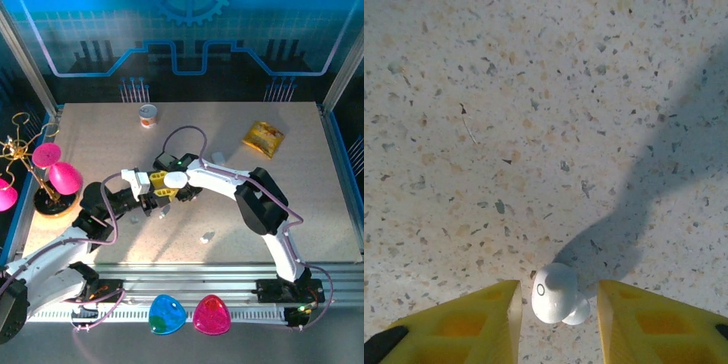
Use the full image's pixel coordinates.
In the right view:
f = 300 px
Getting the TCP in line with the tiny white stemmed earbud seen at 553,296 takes 0.002 m to the left and 0.006 m down.
